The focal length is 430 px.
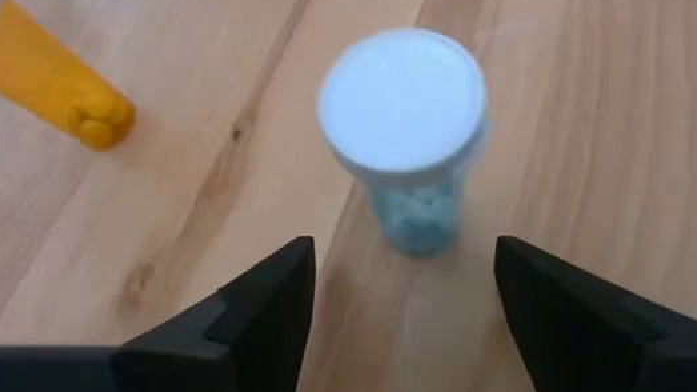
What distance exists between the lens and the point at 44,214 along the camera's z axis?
15.0 centimetres

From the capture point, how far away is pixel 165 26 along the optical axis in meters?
0.168

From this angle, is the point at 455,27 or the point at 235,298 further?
the point at 455,27

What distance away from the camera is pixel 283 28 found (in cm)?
15.7

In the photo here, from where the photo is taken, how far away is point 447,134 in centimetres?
6.3

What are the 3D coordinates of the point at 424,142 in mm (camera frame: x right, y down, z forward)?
(11, -8, 64)

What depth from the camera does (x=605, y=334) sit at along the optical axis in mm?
62

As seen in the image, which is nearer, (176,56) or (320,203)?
(320,203)

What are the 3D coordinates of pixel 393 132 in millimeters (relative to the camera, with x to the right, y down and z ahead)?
(7, -10, 65)

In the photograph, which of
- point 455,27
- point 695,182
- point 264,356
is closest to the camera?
point 264,356

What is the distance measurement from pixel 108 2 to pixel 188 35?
0.152 feet

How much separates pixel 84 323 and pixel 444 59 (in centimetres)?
13.1

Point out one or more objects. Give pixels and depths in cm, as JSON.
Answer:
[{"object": "small pale-blue bottle", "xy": [405, 139], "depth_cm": 6.4}]

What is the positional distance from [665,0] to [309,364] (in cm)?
15.4

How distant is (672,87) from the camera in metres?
0.121

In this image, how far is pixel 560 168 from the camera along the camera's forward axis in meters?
0.120

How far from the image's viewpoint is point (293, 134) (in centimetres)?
14.1

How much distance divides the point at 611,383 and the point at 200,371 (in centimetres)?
5.7
